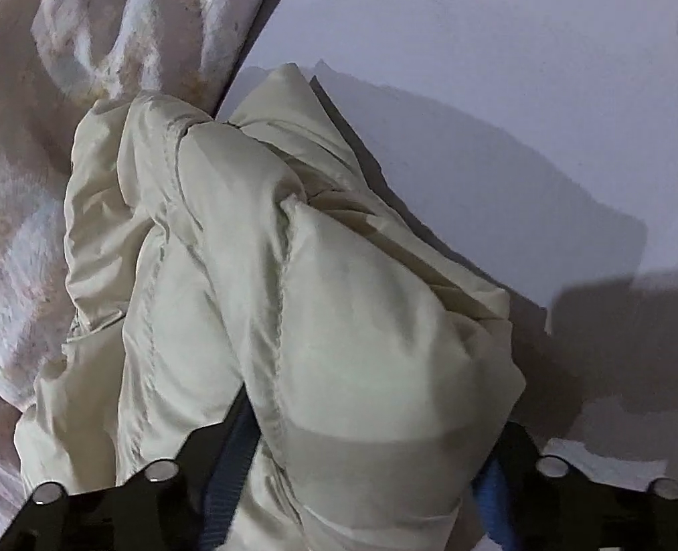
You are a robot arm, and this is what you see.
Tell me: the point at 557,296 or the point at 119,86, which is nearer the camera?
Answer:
The point at 557,296 is in front.
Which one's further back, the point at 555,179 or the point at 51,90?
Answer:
the point at 51,90
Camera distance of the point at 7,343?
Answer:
Roughly 211 mm.
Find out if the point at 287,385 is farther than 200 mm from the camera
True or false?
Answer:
false
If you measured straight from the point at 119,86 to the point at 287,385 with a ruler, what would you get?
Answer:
Estimated: 172 mm.
